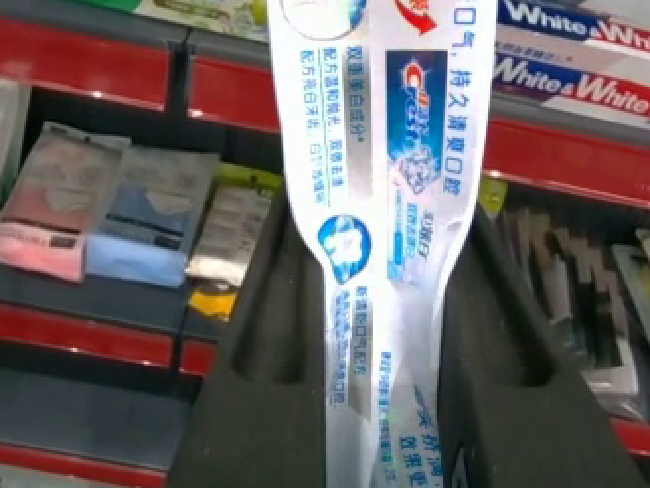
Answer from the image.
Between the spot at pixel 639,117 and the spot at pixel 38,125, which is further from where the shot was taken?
the spot at pixel 38,125

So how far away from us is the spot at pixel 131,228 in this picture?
approx. 30 inches

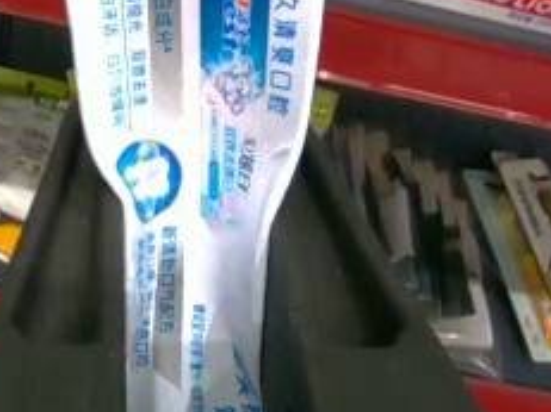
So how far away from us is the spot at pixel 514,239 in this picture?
approx. 37 inches

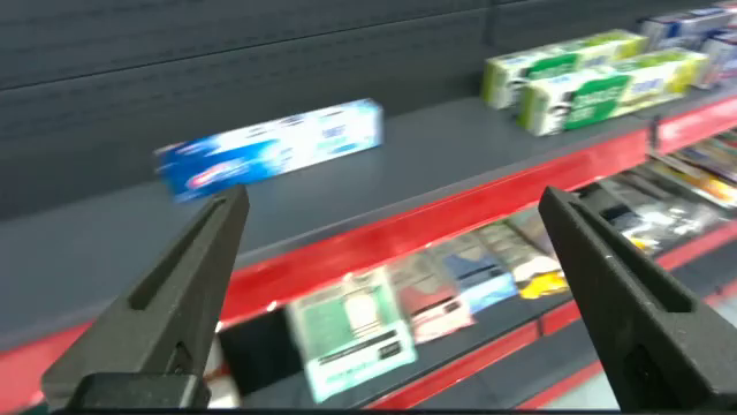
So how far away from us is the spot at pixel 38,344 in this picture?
approx. 10 inches

